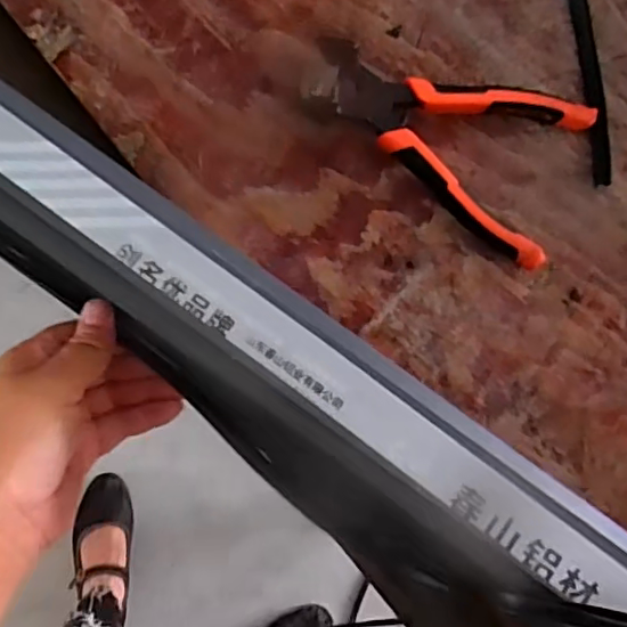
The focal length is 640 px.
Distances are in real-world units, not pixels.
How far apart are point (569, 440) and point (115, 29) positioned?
35.5cm

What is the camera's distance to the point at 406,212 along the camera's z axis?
1.233 feet

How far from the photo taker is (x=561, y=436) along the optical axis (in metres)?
0.365

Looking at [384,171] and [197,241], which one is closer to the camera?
[197,241]

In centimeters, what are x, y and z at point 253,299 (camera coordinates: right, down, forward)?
(-2.6, -0.6, 27.7)

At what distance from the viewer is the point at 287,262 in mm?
367

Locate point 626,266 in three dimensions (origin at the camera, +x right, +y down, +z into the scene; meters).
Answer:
(0.185, -0.028, 0.379)

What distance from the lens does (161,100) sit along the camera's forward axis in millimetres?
375

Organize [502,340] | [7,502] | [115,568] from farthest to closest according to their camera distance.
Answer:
[115,568]
[502,340]
[7,502]

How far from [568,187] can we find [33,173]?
0.293m

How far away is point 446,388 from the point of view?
1.189 ft

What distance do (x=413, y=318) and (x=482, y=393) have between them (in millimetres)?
58

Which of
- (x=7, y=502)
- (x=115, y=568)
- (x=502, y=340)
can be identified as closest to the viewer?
(x=7, y=502)

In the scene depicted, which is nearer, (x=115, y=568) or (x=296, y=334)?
(x=296, y=334)

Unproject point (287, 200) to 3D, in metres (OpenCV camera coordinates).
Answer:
(-0.015, -0.066, 0.373)

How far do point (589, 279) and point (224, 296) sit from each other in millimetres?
224

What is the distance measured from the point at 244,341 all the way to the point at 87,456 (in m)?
0.135

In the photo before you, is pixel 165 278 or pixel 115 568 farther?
pixel 115 568

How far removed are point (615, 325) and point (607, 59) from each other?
0.162 m

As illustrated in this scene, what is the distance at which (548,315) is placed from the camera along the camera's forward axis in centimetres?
37.3

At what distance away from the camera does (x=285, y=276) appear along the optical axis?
366mm

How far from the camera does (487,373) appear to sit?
0.367 m

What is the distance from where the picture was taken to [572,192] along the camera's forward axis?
0.382m
